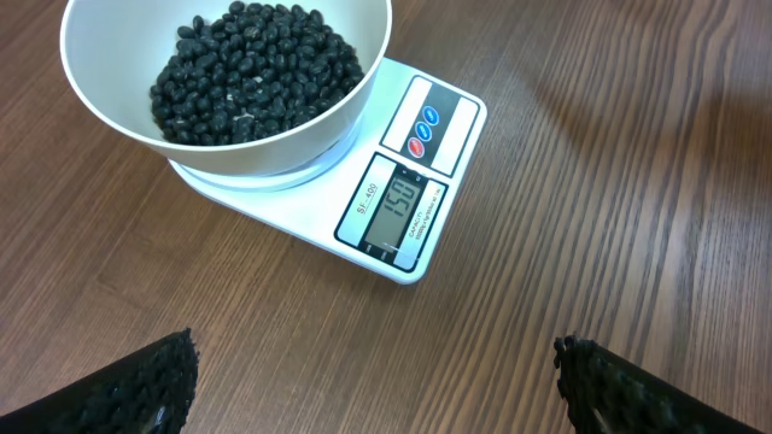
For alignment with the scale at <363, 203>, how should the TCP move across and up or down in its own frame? 1.5 cm to the left and 3.2 cm down
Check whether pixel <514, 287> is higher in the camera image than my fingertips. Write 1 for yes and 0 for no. 1
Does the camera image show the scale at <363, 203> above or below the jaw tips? above
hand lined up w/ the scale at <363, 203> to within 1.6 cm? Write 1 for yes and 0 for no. 0
